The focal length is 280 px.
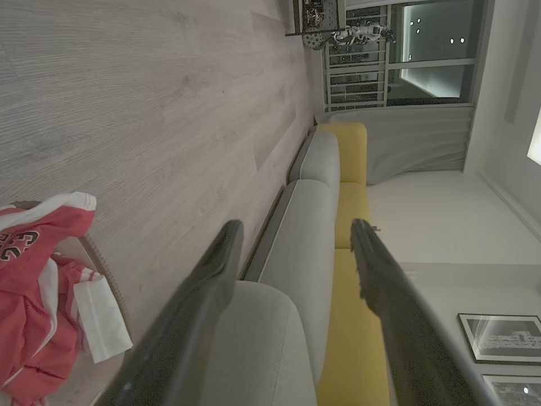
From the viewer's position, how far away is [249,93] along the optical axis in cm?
133.9

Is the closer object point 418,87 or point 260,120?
point 260,120

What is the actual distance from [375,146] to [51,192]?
3564 millimetres

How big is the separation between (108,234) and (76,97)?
265 millimetres

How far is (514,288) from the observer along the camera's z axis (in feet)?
7.101

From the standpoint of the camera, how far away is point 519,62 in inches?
108.08

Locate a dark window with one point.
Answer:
(435, 51)

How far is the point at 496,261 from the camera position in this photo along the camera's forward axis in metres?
2.132

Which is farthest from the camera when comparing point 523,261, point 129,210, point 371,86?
point 371,86

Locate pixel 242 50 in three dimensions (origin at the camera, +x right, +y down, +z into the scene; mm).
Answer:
(-128, -699, 1253)

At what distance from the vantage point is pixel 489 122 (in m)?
3.152

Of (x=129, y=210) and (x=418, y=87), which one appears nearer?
(x=129, y=210)

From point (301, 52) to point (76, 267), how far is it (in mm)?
2817

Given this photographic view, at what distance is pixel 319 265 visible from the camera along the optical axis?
48.28 inches

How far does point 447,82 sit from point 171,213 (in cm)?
400.8

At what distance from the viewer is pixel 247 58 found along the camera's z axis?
1308 mm

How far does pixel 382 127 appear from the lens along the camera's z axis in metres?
3.435

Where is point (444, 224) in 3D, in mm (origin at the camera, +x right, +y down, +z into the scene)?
(1790, 221, 2643)
